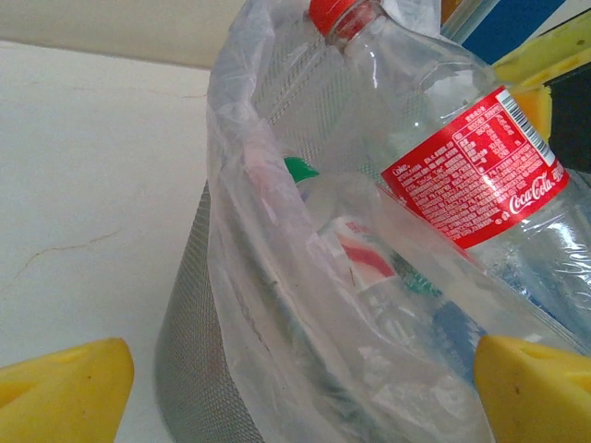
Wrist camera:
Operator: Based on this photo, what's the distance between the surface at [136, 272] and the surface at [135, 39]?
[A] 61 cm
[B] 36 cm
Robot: B
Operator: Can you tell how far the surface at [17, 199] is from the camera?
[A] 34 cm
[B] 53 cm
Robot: A
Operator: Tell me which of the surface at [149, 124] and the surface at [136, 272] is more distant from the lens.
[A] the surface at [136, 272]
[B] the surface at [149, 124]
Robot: B
